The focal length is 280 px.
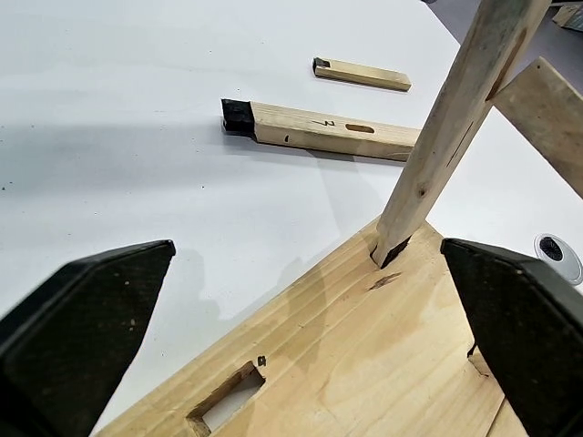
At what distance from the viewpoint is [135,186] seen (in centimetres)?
20.5

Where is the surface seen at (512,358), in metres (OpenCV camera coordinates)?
(0.051, 0.030, 0.066)

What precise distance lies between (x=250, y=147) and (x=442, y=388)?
9.10 inches

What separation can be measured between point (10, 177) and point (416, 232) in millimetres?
295

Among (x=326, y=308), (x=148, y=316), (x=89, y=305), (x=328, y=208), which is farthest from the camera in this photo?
(x=328, y=208)

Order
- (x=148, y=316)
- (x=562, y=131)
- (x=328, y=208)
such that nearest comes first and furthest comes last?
(x=148, y=316) → (x=562, y=131) → (x=328, y=208)

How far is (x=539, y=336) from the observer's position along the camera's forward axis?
2.30 inches

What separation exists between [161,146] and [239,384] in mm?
192

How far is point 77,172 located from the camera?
0.199 meters

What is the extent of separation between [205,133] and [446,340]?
9.80 inches

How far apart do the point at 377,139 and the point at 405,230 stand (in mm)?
136

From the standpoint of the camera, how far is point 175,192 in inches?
8.27

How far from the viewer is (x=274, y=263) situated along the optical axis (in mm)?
200

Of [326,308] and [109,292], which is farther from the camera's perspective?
[326,308]

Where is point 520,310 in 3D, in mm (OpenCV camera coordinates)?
(50, 18, 63)

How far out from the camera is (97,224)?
0.605 feet

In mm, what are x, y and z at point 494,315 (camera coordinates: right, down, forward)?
(51, 22, 73)

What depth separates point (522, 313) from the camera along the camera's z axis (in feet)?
0.206

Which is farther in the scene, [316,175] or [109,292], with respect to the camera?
[316,175]

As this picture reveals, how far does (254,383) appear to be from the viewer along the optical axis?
0.475ft

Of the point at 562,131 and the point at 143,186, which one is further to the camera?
the point at 143,186

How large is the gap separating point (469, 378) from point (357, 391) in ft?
0.242

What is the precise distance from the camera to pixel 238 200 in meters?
0.220
